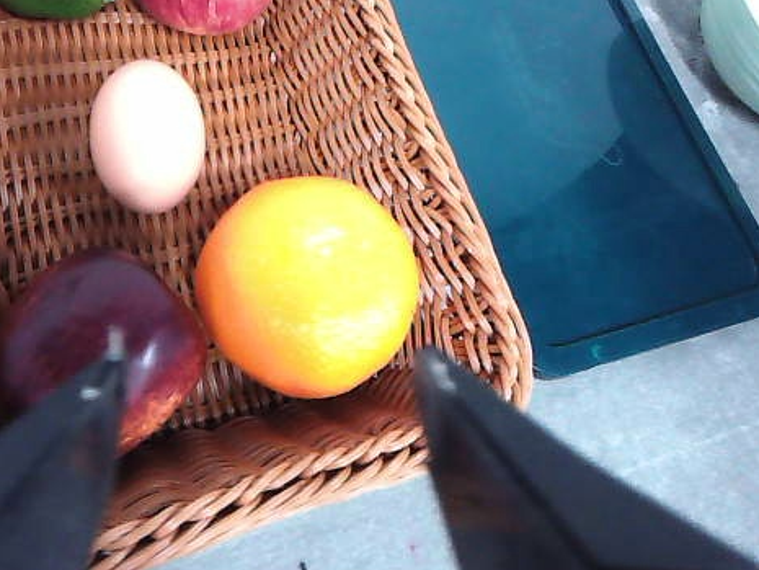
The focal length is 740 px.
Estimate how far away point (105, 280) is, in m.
0.223
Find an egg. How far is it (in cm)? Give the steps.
Position in the image: (147, 139)
Edges: (146, 59), (146, 213)
Size in pixels = 213 − 59 = 154 px
Real size ≈ 5.9 cm
Depth = focal length × real size ÷ size in pixels = 740 × 5.9 ÷ 154 = 28.4 cm
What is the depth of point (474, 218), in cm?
27.2
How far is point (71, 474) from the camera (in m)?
0.097
